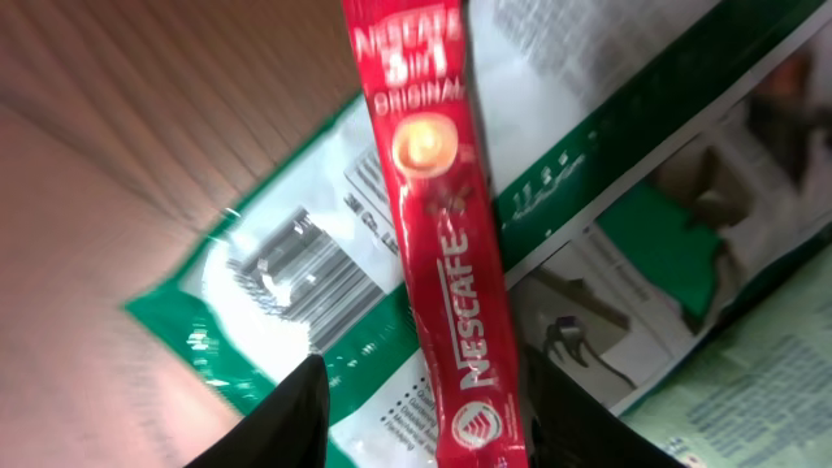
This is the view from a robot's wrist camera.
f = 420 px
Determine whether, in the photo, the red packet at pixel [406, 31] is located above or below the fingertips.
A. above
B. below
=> A
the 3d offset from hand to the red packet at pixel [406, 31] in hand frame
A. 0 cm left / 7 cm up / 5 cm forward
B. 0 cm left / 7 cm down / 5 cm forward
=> A
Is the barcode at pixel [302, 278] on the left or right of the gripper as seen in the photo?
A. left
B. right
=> A
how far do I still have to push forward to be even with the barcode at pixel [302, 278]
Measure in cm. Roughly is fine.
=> 4 cm
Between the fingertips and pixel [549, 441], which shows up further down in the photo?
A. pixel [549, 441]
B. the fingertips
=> A
